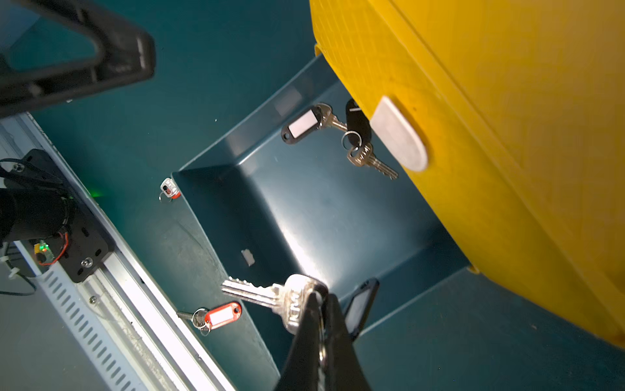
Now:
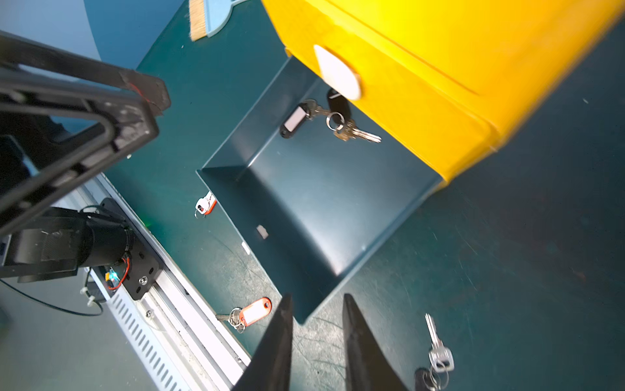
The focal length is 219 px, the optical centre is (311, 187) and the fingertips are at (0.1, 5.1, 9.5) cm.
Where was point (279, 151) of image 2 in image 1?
[277, 157]
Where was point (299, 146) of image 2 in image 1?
[303, 158]
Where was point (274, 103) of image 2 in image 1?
[281, 98]
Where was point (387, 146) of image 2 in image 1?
[403, 186]
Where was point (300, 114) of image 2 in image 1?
[310, 120]
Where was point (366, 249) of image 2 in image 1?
[358, 289]
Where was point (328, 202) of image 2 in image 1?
[327, 231]
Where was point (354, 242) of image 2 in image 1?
[348, 279]
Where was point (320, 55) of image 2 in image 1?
[382, 104]
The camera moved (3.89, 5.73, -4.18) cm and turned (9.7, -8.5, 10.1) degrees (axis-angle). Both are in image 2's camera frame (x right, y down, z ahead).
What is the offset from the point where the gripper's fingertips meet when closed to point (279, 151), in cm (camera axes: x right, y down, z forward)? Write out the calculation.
In image 1: (277, 157)
Lens distortion: small
With the camera's turn undone = (277, 157) rotated by (-9.7, 8.5, -10.1) degrees = (308, 198)
Shift in y = 198 − 151 = 47 px
Pixels from centre = 198 − 187 = 11 px
Depth = (focal length × move down − pixels from centre × move ahead) ÷ shift = (219 × 5.73 − 11 × (-4.18)) ÷ 47 = (1254.87 − (-45.98)) ÷ 47 = 1300.85 ÷ 47 = 27.7 cm
Right of the camera ≈ -4.1 cm
Down from the camera ≈ -4.2 cm
Offset = (right, down, depth) − fingertips = (-4.1, -4.2, 27.7) − (0.1, 5.1, 9.5) = (-4.2, -9.3, 18.2) cm
Between the fingers? no
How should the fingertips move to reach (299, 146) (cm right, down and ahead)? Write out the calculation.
In image 1: (303, 158)
Lens distortion: small
With the camera's turn undone = (303, 158) rotated by (-9.7, 8.5, -10.1) degrees = (334, 194)
Shift in y = 194 − 146 = 48 px
Pixels from centre = 194 − 187 = 7 px
Depth = (focal length × move down − pixels from centre × move ahead) ÷ shift = (219 × 5.73 − 7 × (-4.18)) ÷ 48 = (1254.87 − (-29.26)) ÷ 48 = 1284.13 ÷ 48 = 26.8 cm
Right of the camera ≈ -1.4 cm
Down from the camera ≈ -4.6 cm
Offset = (right, down, depth) − fingertips = (-1.4, -4.6, 26.8) − (0.1, 5.1, 9.5) = (-1.5, -9.7, 17.3) cm
Between the fingers? no
